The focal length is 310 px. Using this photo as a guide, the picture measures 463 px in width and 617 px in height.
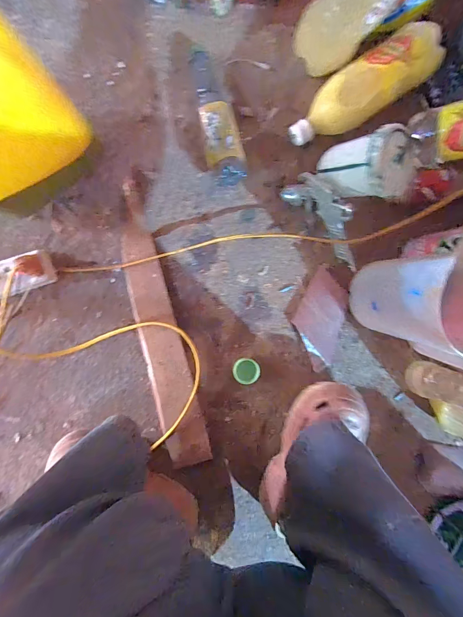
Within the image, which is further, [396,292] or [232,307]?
[232,307]

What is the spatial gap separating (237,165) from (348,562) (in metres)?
0.49

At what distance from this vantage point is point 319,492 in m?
0.39

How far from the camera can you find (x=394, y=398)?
583mm

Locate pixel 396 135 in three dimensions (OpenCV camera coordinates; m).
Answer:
(0.208, -0.219, 0.395)

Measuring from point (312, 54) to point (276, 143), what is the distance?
12.9 centimetres

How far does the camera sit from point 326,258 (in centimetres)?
52.8

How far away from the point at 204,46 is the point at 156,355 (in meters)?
0.49

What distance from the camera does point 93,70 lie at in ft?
1.59

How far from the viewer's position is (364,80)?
452 millimetres

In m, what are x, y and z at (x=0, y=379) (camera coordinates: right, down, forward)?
(-0.362, 0.112, 0.490)

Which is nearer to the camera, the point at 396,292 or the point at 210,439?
the point at 396,292

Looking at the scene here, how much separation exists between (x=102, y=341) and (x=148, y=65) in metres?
0.45

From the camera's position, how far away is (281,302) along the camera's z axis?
54.1 cm

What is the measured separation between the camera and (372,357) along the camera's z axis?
1.876 feet

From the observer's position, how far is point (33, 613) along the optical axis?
0.492 feet

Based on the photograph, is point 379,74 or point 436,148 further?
point 436,148

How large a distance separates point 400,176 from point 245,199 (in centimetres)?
22.6

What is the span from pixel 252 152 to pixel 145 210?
0.20 metres

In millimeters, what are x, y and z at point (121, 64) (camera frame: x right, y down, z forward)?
(-173, -383, 490)

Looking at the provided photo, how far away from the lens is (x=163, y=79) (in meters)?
0.49
